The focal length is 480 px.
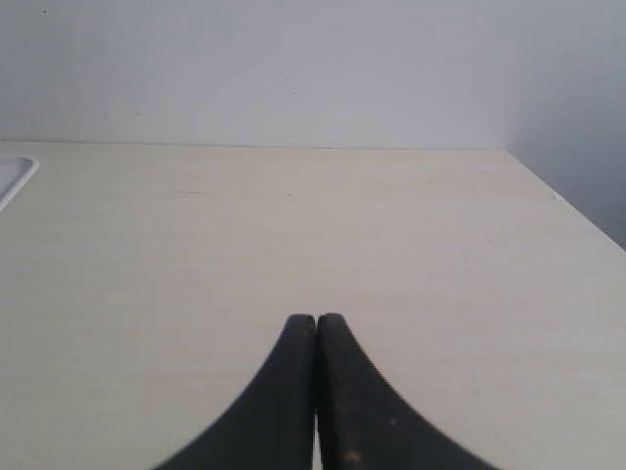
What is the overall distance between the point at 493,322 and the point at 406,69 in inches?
14.83

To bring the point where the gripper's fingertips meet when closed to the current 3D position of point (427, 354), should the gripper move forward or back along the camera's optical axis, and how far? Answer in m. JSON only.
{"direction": "forward", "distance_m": 0.254}

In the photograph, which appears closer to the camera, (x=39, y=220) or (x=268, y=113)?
(x=39, y=220)

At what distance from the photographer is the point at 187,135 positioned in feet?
2.212

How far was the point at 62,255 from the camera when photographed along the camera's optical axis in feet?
1.462

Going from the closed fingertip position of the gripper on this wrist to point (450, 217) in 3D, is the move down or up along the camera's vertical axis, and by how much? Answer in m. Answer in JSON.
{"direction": "up", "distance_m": 0.032}

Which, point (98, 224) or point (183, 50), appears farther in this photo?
point (183, 50)

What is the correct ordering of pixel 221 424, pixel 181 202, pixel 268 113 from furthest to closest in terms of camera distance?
pixel 268 113 > pixel 181 202 > pixel 221 424

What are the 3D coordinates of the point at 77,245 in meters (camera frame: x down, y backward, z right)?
(0.028, -0.459, -0.221)

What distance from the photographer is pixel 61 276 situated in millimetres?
419

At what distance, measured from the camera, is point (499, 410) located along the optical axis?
0.336 m

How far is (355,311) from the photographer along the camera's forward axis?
0.409 metres

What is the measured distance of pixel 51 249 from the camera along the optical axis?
45.1 cm

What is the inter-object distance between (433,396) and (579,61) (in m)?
0.552

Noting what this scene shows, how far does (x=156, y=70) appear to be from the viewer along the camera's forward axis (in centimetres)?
62.2

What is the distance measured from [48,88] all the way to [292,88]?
0.312 m

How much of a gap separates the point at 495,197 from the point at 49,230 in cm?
51.0

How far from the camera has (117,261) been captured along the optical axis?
44.3cm

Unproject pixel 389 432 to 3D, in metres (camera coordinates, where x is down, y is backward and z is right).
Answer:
(0.031, -0.069, 0.011)

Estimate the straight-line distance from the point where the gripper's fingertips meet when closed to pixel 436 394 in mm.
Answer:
257

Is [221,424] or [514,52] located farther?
[514,52]

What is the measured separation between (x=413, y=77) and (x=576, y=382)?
1.426ft

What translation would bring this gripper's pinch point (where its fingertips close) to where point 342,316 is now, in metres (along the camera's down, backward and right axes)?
(0.050, -0.283, 0.025)

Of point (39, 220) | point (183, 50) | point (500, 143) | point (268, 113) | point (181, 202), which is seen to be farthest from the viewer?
point (500, 143)

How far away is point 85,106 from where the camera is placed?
0.637 meters

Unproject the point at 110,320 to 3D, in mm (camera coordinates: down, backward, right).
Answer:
(82, -380, -157)

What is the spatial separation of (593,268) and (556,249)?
0.040m
